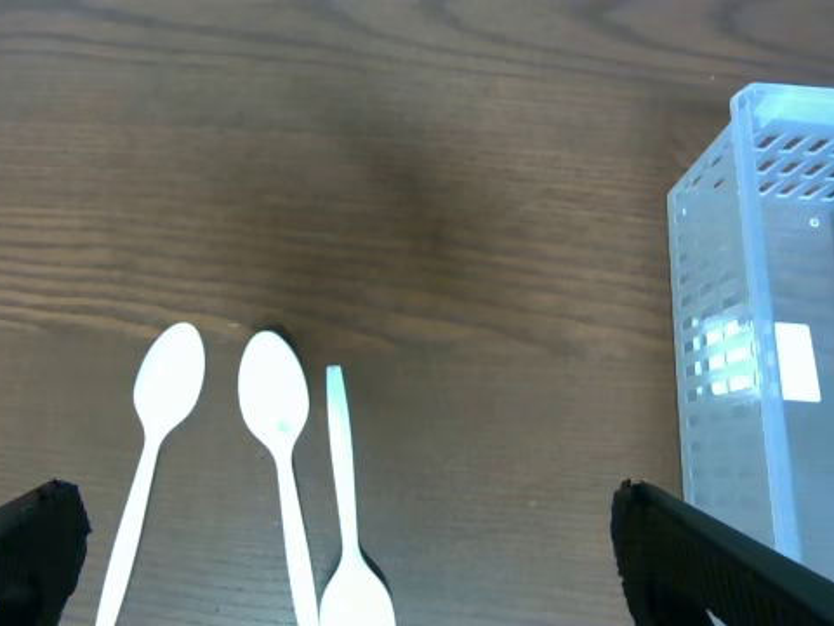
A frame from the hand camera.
If the robot picked up the container @ (781,202), which horizontal direction would it need to carry it to reach the white handle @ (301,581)? Answer: left
which way vertically in the image should the gripper go to back away from the white handle, down or up? Answer: up
Which way, up or down in the image, would the container @ (781,202) have to slide to end up at the white handle? Answer: down
Would the gripper's fingertips pass the container @ (781,202) on a forward move of 600 millimetres? Answer: yes
